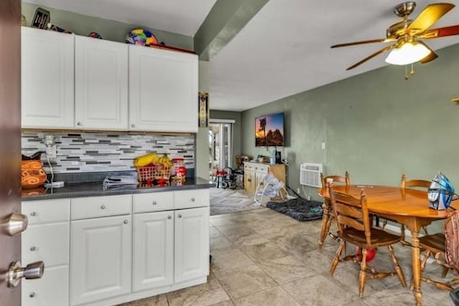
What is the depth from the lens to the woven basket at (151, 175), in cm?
226.4
